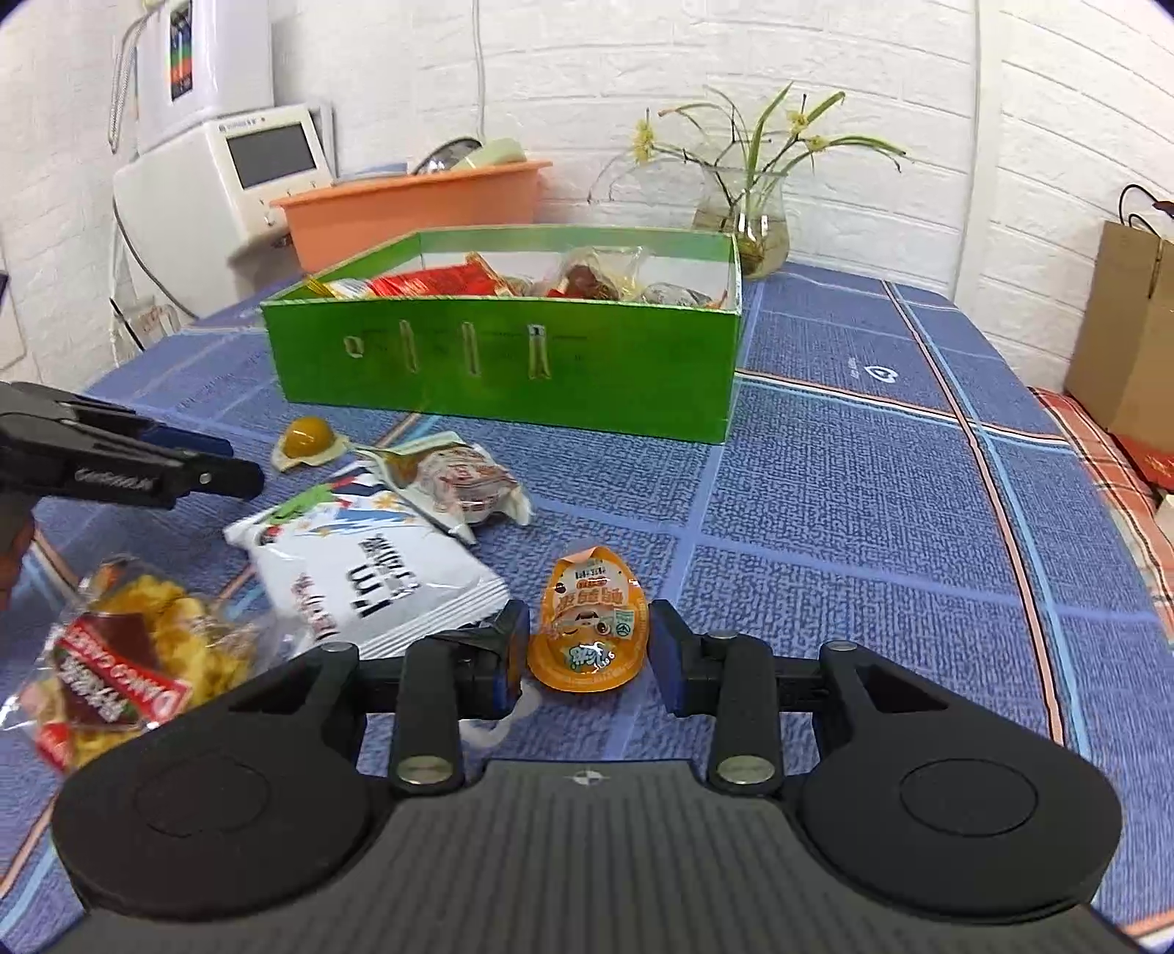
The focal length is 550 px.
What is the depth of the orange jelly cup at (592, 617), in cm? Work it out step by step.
Actual span ≈ 4.0 cm
Edges: (579, 694), (606, 547)
Span in pixels = √((606 - 579)² + (694 - 547)²) = 149 px
Distance = focal length · actual span / span in pixels = 550 · 4.0 / 149 = 14.8 cm
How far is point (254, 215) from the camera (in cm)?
63.1
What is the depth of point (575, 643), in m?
0.135
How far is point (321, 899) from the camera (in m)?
0.034
